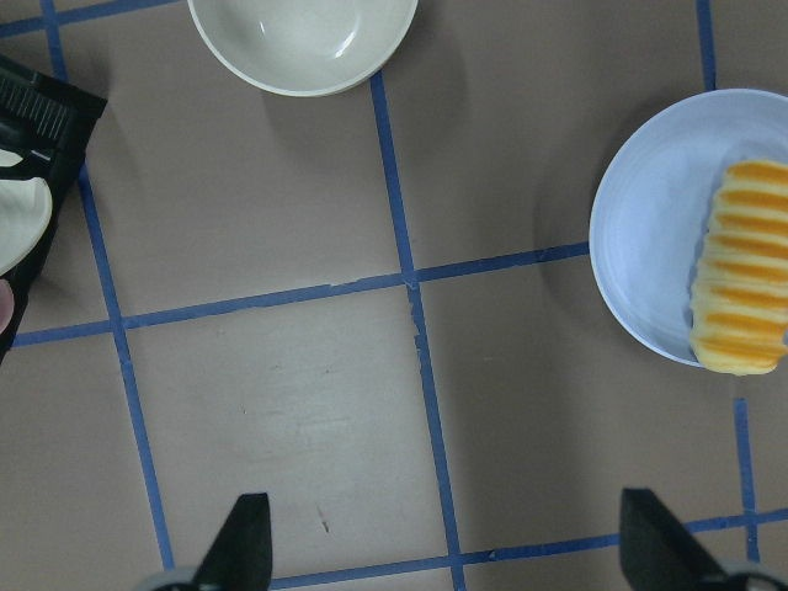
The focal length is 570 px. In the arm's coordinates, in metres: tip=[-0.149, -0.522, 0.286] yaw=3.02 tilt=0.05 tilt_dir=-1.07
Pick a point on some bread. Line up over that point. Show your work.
Bread: pixel (740, 286)
Spot straight below the gripper: (426, 341)
Offset right in the picture ≈ 0.216 m
Offset up in the picture ≈ 0.041 m
Picture right, in the arm's axes = (cos(yaw), sin(yaw)) = (cos(3.02), sin(3.02)) = (-0.993, 0.121)
Picture up, in the arm's axes = (-sin(yaw), cos(yaw)) = (-0.121, -0.993)
Move = offset right × picture right + offset up × picture up = 0.216 × (-0.993, 0.121) + 0.041 × (-0.121, -0.993) = (-0.219, -0.015) m
Target = tip + move = (-0.149, -0.522) + (-0.219, -0.015) = (-0.368, -0.537) m
Length of the move = √((-0.219)² + (-0.015)²) = 0.220 m
Already lined up (within 0.02 m)? 0.220 ≥ 0.02, so no
